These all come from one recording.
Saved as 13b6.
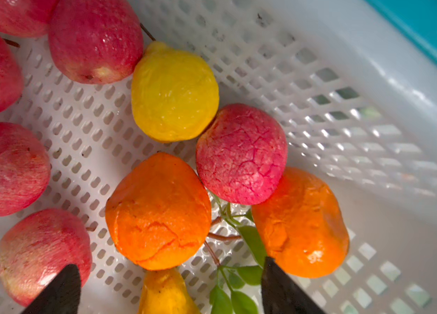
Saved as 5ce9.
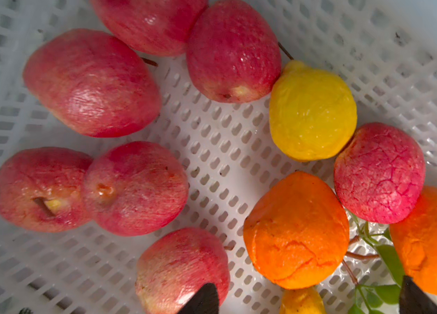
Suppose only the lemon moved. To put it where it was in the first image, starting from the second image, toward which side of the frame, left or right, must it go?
left
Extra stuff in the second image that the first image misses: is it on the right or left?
left
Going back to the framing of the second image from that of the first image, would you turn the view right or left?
left
